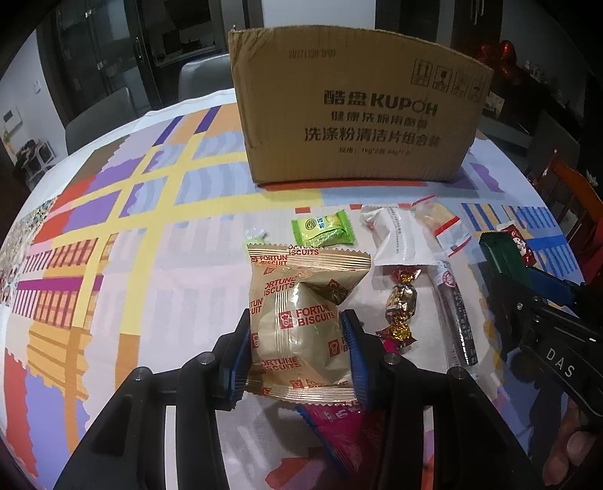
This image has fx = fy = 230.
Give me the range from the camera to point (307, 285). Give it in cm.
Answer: 9.7 cm
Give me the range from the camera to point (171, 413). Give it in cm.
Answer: 11.1 cm
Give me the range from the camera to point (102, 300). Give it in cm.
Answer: 16.0 cm
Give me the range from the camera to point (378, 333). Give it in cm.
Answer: 13.8 cm
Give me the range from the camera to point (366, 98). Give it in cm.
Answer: 14.5 cm
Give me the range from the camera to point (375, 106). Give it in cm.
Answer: 15.1 cm
